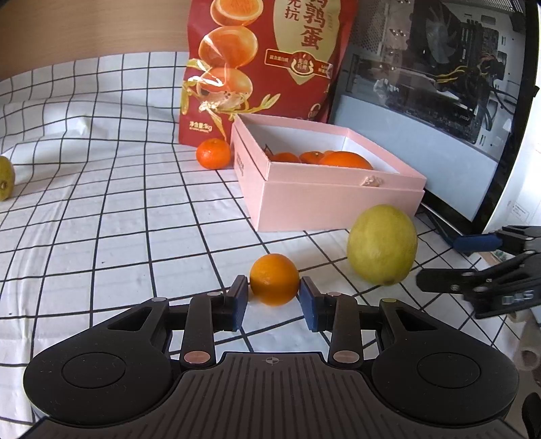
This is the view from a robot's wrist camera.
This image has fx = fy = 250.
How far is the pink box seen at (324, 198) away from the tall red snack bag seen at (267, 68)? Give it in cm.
23.6 centimeters
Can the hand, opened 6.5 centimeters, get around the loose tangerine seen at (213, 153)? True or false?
true
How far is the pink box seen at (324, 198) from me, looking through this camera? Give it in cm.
22.5 centimeters
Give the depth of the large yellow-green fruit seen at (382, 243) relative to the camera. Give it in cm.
17.0 centimeters
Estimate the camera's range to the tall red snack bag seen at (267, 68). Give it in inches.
12.8 inches
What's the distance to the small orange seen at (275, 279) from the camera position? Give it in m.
0.143 meters
